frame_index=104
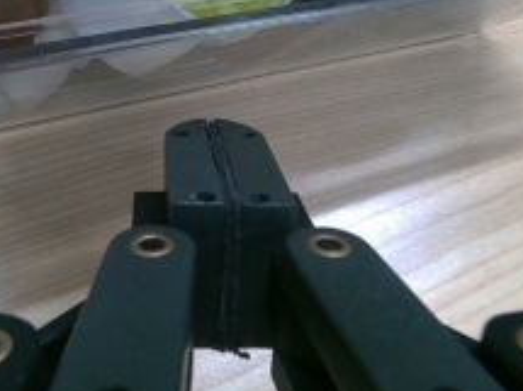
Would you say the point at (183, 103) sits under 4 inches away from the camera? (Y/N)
N
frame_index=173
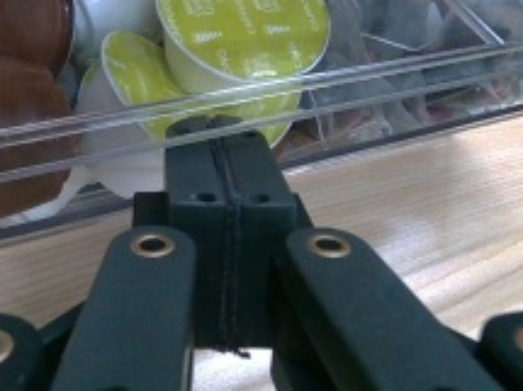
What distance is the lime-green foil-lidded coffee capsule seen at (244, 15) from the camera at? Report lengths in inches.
6.0
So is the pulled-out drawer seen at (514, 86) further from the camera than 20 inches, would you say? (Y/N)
N
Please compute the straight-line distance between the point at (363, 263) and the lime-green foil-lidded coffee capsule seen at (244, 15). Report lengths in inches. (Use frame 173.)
3.9
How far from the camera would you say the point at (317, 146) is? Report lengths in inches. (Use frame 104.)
8.2
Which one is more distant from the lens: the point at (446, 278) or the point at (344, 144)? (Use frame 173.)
point at (446, 278)
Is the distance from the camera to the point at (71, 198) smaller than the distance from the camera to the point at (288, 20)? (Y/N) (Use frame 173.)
Y
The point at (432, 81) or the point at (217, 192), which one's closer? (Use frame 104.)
point at (217, 192)
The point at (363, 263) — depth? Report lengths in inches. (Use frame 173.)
3.1
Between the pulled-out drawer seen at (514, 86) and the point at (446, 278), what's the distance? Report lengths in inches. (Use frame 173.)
3.3
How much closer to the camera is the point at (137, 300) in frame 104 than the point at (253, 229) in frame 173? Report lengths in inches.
0.9
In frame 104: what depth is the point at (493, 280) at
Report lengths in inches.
7.9
